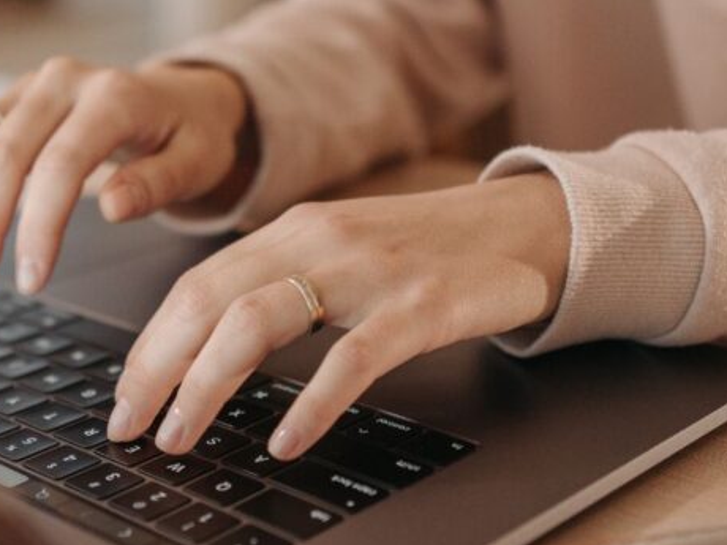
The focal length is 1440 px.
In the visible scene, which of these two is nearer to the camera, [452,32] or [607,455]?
[607,455]

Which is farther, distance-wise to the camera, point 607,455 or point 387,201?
point 387,201

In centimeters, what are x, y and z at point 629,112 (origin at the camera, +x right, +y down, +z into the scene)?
(22, -13, 119)

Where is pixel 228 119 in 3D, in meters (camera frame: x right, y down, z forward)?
(-0.08, -0.09, 0.83)

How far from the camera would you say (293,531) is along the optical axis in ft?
1.44

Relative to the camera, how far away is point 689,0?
1054mm

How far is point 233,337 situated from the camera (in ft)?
1.69

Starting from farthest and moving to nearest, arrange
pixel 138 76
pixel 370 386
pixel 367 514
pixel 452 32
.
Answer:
1. pixel 452 32
2. pixel 138 76
3. pixel 370 386
4. pixel 367 514

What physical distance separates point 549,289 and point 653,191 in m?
0.06

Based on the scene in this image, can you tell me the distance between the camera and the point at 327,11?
39.1 inches

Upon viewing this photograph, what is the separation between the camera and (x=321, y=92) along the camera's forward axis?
0.89m

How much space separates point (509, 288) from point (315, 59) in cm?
40

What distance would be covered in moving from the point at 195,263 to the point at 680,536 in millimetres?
364

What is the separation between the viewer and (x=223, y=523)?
0.45 m

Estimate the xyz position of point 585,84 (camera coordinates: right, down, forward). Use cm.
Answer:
(18, -15, 118)

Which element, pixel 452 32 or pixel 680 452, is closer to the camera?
pixel 680 452

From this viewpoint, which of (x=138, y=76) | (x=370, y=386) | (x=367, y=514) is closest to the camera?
(x=367, y=514)

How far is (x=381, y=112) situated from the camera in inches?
36.7

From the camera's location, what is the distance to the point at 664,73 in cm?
114

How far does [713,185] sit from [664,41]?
1.85 ft

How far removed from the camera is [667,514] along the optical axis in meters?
0.48

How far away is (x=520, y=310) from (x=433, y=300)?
4 centimetres

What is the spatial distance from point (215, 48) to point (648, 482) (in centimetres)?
47
